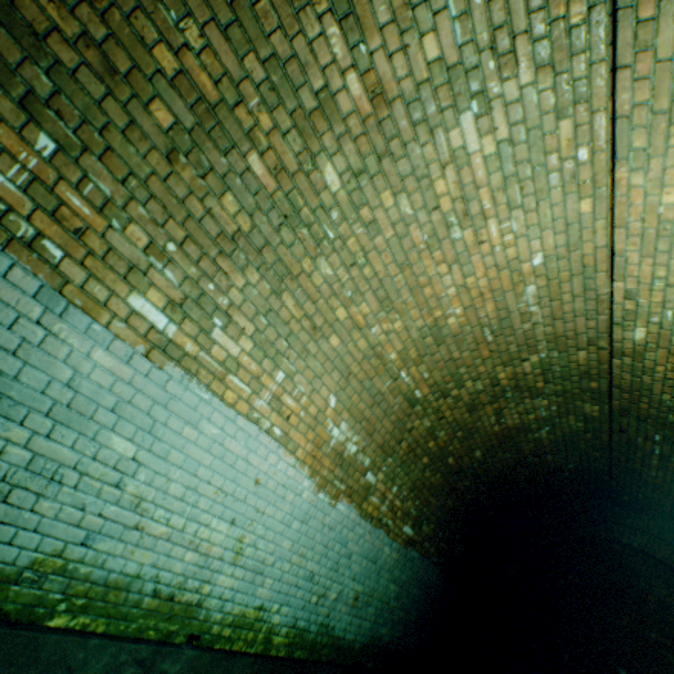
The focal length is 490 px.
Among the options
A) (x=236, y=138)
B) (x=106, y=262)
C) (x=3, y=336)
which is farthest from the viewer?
(x=236, y=138)

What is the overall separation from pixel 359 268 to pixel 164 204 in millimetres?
1675

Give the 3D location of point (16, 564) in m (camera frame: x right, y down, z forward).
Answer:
(-1.69, 1.20, 2.36)

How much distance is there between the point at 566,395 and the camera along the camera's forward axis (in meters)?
6.26

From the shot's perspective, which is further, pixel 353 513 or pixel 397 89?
pixel 353 513

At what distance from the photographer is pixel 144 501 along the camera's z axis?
297cm

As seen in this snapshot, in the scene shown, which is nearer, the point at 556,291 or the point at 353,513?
the point at 556,291

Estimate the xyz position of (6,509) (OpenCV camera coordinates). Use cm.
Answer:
(-168, 88, 229)

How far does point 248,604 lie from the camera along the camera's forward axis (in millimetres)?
3987

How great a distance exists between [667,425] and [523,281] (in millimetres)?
2901

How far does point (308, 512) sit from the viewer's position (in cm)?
451

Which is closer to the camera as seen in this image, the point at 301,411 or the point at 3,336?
the point at 3,336

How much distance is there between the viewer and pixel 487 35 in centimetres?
301

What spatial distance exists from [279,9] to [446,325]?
3.04 metres

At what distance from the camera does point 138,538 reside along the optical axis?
2.97 m

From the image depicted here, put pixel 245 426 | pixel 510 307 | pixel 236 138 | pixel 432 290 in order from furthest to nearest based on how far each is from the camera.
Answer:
1. pixel 510 307
2. pixel 432 290
3. pixel 245 426
4. pixel 236 138

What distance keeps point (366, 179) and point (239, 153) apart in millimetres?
954

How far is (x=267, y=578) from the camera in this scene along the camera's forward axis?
415cm

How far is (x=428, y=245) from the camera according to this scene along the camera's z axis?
4.11m

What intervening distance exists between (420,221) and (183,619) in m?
3.49

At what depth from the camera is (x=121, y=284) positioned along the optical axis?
2.64 meters

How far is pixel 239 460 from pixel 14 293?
198cm

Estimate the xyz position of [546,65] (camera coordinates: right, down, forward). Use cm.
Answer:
(120, -157, 313)
